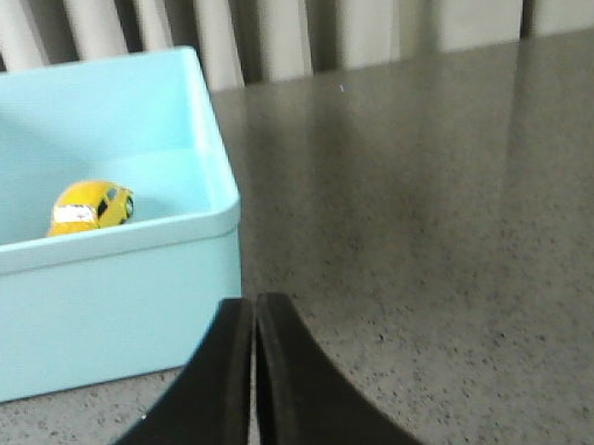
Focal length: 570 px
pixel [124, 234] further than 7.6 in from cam Yes
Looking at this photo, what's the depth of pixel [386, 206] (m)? It's about 0.462 m away.
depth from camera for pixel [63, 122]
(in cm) 54.0 cm or so.
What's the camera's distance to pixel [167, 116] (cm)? I'd say 56.1 cm.
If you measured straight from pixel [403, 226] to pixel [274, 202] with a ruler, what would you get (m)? I'd say 0.111 m.
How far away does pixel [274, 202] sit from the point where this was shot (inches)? It's 19.0 in away.
